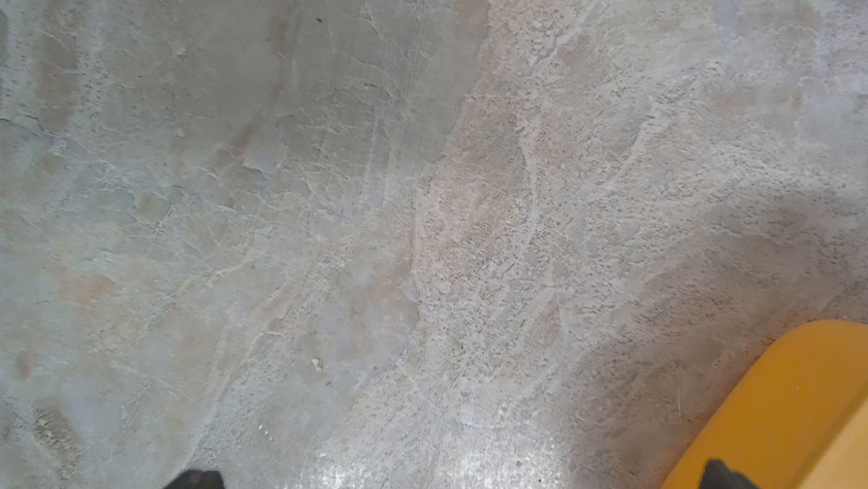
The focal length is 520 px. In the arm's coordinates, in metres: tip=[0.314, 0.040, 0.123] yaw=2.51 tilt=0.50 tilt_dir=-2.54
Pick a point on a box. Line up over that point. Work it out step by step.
Box: at (786, 393)
Where the gripper would land: (417, 328)
Gap right in the image ≈ 0.134 m
Gap up in the image ≈ -0.020 m
Image right, in the arm's axes = (cos(yaw), sin(yaw)) = (cos(2.51), sin(2.51)) = (-0.807, 0.590)
Image up, in the arm's axes = (-sin(yaw), cos(yaw)) = (-0.590, -0.807)
Move = gap right × image right + gap up × image up = 0.134 × (-0.807, 0.590) + (-0.020) × (-0.590, -0.807) = (-0.096, 0.095) m
New position = tip + move = (0.314, 0.040) + (-0.096, 0.095) = (0.218, 0.135) m
Length of the move = √((-0.096)² + 0.095²) = 0.135 m
Lined up already (within 0.02 m)? 0.135 ≥ 0.02, so no
